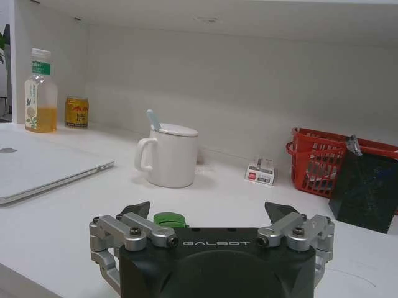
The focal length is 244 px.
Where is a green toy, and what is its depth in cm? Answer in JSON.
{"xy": [171, 218], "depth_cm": 28.0}
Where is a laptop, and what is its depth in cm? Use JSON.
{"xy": [43, 171], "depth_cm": 36.1}
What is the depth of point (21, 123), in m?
0.671
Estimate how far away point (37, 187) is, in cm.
31.2
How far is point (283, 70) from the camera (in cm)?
62.1
